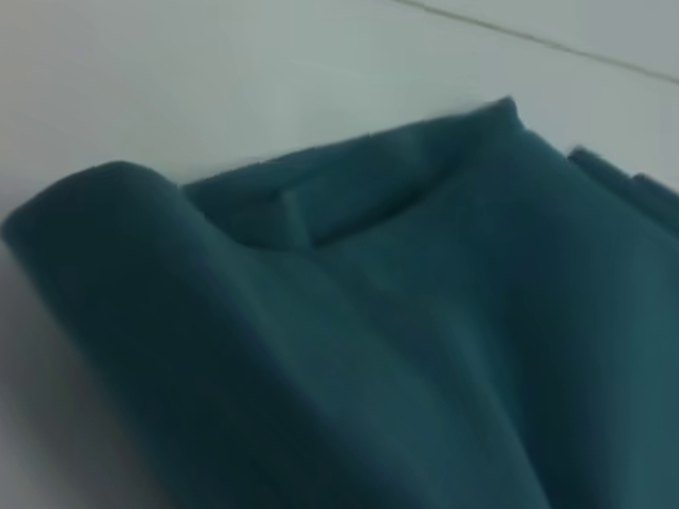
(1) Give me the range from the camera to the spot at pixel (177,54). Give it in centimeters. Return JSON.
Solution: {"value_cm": 30.4}
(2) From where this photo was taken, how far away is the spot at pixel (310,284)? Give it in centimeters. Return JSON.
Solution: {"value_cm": 27.5}
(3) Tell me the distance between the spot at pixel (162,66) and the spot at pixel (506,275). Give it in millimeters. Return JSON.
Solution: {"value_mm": 119}
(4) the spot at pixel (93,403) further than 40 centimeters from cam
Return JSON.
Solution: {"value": false}
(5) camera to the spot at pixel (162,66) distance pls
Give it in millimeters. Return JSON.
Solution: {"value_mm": 297}
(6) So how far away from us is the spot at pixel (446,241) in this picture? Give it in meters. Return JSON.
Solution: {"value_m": 0.317}
